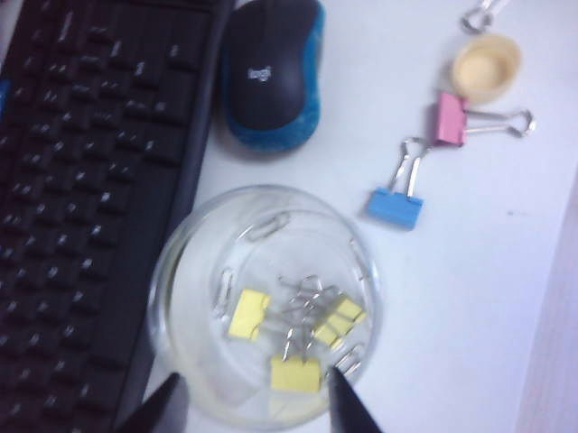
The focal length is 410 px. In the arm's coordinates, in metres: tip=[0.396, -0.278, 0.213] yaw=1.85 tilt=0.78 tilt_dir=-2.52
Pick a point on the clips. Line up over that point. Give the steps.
Clips: at (295, 374)
Spot straight below the gripper: (355, 341)
Offset right in the image ≈ -0.031 m
Offset up in the image ≈ -0.018 m
Image right, in the arm's axes = (cos(yaw), sin(yaw)) = (cos(1.85), sin(1.85)) = (-0.276, 0.961)
Image up, in the arm's axes = (-sin(yaw), cos(yaw)) = (-0.961, -0.276)
Move = offset right × image right + offset up × image up = -0.031 × (-0.276, 0.961) + (-0.018) × (-0.961, -0.276) = (0.026, -0.025) m
New position = tip + move = (0.396, -0.278) + (0.026, -0.025) = (0.422, -0.303) m
Distance to move = √(0.026² + (-0.025)²) = 0.036 m
Lined up before moving (within 0.02 m)? 0.036 ≥ 0.02, so no
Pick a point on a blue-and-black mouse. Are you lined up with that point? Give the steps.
Blue-and-black mouse: at (272, 73)
Spot straight below the gripper: (355, 341)
Offset right in the image ≈ -0.033 m
Offset up in the image ≈ 0.134 m
Image right, in the arm's axes = (cos(yaw), sin(yaw)) = (cos(1.85), sin(1.85)) = (-0.276, 0.961)
Image up, in the arm's axes = (-sin(yaw), cos(yaw)) = (-0.961, -0.276)
Move = offset right × image right + offset up × image up = -0.033 × (-0.276, 0.961) + 0.134 × (-0.961, -0.276) = (-0.120, -0.069) m
New position = tip + move = (0.396, -0.278) + (-0.120, -0.069) = (0.276, -0.347) m
Distance to move = √((-0.120)² + (-0.069)²) = 0.138 m
Lined up (within 0.02 m)? 0.138 ≥ 0.02, so no
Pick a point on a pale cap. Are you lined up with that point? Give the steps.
Pale cap: at (486, 68)
Spot straight below the gripper: (355, 341)
Offset right in the image ≈ 0.071 m
Offset up in the image ≈ 0.142 m
Image right, in the arm's axes = (cos(yaw), sin(yaw)) = (cos(1.85), sin(1.85)) = (-0.276, 0.961)
Image up, in the arm's axes = (-sin(yaw), cos(yaw)) = (-0.961, -0.276)
Move = offset right × image right + offset up × image up = 0.071 × (-0.276, 0.961) + 0.142 × (-0.961, -0.276) = (-0.156, 0.029) m
New position = tip + move = (0.396, -0.278) + (-0.156, 0.029) = (0.240, -0.249) m
Distance to move = √((-0.156)² + 0.029²) = 0.159 m
Lined up (within 0.02 m)? 0.159 ≥ 0.02, so no
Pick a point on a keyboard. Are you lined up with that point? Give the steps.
Keyboard: at (89, 179)
Spot straight below the gripper: (355, 341)
Offset right in the image ≈ -0.147 m
Offset up in the image ≈ 0.087 m
Image right, in the arm's axes = (cos(yaw), sin(yaw)) = (cos(1.85), sin(1.85)) = (-0.276, 0.961)
Image up, in the arm's axes = (-sin(yaw), cos(yaw)) = (-0.961, -0.276)
Move = offset right × image right + offset up × image up = -0.147 × (-0.276, 0.961) + 0.087 × (-0.961, -0.276) = (-0.043, -0.165) m
New position = tip + move = (0.396, -0.278) + (-0.043, -0.165) = (0.353, -0.443) m
Distance to move = √((-0.043)² + (-0.165)²) = 0.171 m
Lined up (within 0.02 m)? 0.171 ≥ 0.02, so no
